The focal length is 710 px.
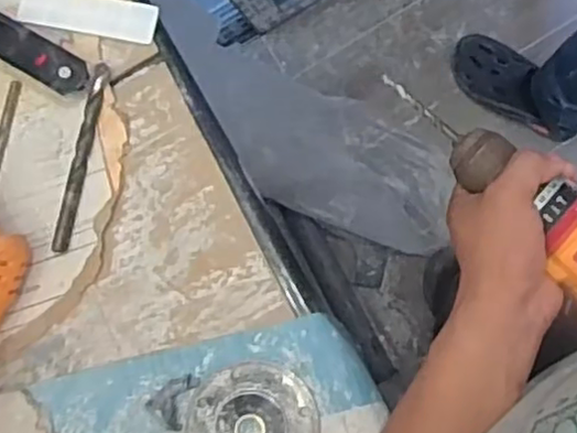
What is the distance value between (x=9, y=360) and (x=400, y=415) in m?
0.265

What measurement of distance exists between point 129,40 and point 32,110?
83 millimetres

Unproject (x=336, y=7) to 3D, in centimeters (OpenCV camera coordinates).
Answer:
(10.0, -41.8, 141.1)

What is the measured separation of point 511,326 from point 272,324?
160 mm

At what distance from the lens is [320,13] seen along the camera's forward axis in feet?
4.639

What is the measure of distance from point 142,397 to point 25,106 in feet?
0.715

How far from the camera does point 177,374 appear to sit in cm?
49.0

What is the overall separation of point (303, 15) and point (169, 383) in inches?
41.83

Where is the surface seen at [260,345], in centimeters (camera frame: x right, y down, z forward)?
(-1.5, 8.3, 48.1)

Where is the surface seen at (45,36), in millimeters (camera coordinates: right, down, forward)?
(-163, -126, 530)

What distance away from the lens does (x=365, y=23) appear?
55.21 inches

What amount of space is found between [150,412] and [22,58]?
25.5 cm

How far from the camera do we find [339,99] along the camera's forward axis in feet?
4.487

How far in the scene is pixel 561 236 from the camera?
1.354 ft

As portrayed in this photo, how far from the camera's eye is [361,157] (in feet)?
4.508

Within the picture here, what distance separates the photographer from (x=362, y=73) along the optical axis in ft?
4.640

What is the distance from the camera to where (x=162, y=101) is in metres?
0.516

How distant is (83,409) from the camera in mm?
505

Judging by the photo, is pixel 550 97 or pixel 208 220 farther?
pixel 550 97
